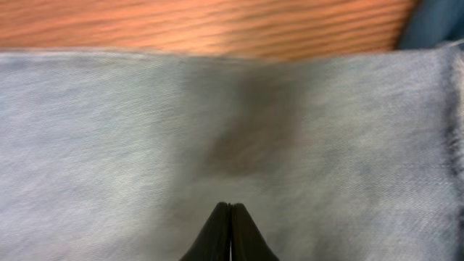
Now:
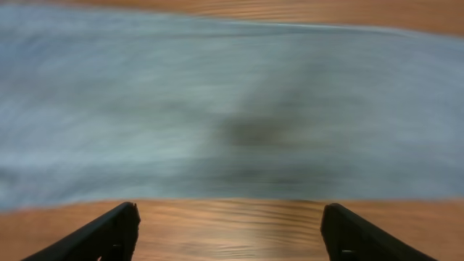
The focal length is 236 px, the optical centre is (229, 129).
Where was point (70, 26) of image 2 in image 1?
out of view
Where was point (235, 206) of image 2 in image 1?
out of view
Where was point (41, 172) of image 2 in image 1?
out of view
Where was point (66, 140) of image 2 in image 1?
out of view
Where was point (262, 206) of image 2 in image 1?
out of view
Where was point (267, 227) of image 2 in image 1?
out of view
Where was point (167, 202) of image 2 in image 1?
out of view
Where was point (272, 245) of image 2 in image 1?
out of view
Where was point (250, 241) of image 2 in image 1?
out of view
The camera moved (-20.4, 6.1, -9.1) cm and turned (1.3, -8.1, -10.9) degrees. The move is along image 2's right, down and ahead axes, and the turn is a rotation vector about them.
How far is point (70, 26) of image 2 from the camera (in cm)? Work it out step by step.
Match in image 1: out of view, so can't triangulate
Estimated depth ≈ 25.1 cm
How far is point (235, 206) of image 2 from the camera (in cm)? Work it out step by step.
Match in image 1: out of view, so can't triangulate
Estimated depth ≈ 25.4 cm
